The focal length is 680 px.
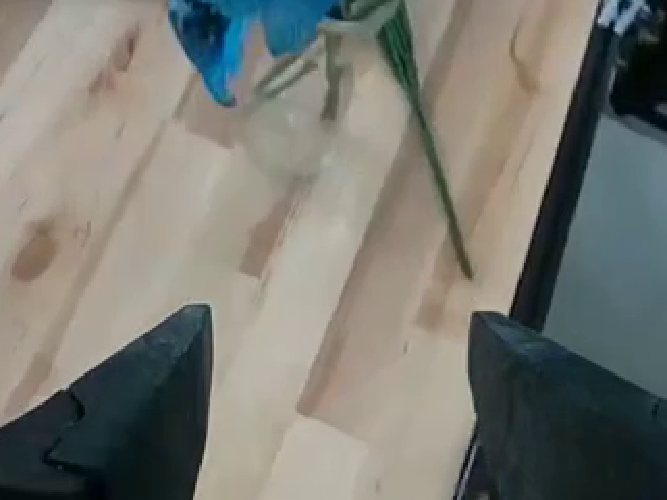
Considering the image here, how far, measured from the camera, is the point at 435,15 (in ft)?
1.432

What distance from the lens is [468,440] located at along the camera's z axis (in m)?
0.367

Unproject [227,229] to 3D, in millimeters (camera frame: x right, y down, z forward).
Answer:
(-58, -12, 366)

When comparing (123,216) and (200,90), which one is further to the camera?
(200,90)

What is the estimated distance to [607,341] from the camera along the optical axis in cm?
137.2

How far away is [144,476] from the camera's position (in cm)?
7.2

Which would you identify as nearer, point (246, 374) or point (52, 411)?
point (52, 411)

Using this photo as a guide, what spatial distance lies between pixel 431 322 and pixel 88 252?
0.189 metres

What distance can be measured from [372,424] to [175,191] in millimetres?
163

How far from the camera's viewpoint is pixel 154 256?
35.2 centimetres

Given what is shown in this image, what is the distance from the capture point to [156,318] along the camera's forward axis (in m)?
0.344

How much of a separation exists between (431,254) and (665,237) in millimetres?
1263

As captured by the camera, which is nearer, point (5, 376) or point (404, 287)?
point (5, 376)

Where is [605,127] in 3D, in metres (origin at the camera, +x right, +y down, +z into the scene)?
(0.596, -0.271, 1.509)

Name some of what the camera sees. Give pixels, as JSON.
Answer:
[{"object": "clear glass vase", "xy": [296, 129]}]

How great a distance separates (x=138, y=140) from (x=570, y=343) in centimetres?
116.2

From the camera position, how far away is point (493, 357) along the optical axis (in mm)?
98

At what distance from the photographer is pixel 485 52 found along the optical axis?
43.8cm
